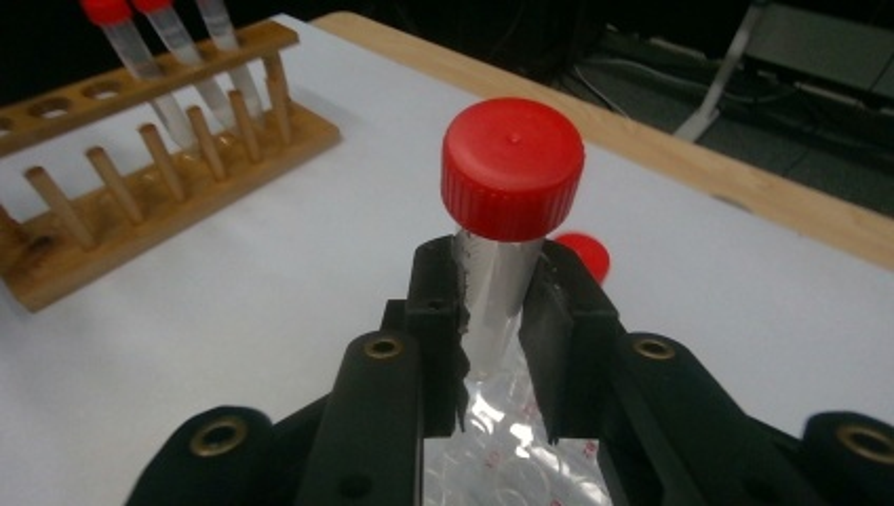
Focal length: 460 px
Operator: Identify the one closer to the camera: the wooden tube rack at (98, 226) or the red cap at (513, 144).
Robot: Looks like the red cap.
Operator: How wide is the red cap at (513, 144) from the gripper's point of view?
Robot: Approximately 0.6 inches.
